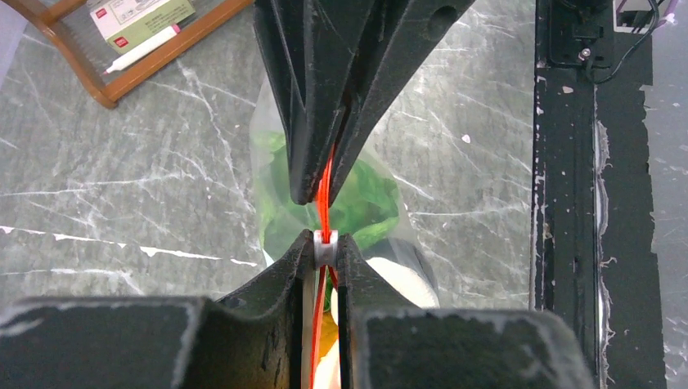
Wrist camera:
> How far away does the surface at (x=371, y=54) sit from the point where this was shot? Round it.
It's 10 centimetres away.
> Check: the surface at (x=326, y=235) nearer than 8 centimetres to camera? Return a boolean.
false
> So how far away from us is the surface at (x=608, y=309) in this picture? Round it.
Roughly 34 centimetres from the viewpoint.
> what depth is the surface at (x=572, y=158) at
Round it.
38 centimetres or so.
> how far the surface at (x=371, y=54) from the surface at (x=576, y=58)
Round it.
The distance is about 41 centimetres.
